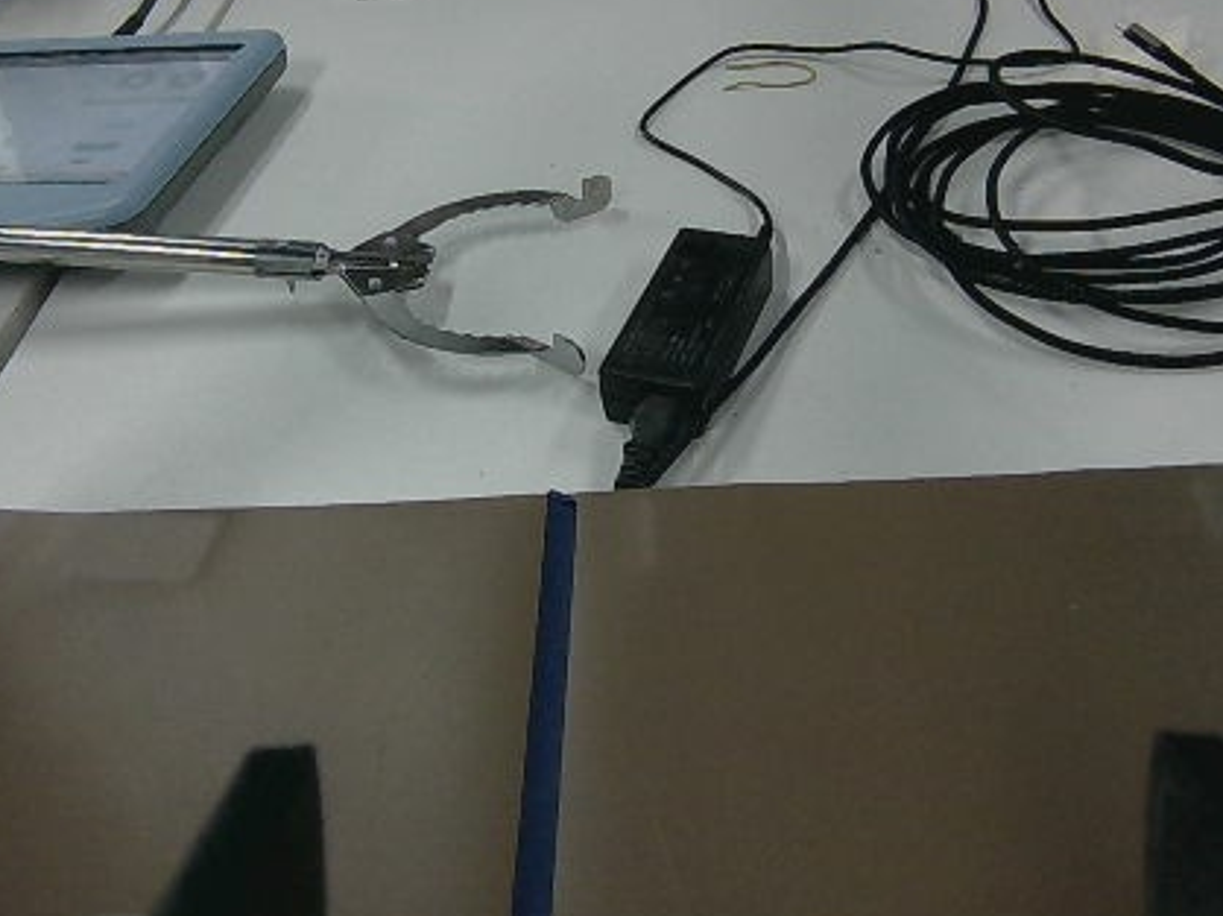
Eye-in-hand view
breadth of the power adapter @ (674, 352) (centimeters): 5.0
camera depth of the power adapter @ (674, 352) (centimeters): 56.5
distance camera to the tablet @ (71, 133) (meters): 0.777
